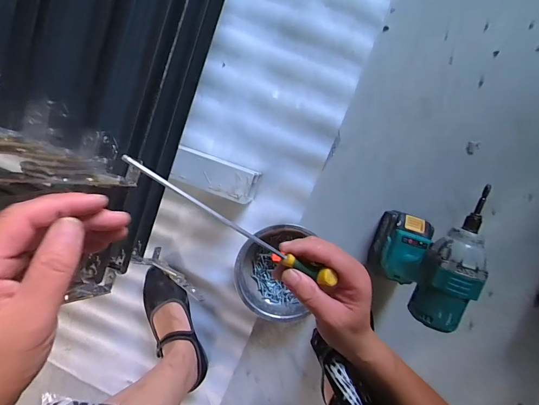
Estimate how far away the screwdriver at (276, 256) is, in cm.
26.8
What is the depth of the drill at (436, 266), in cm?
49.0
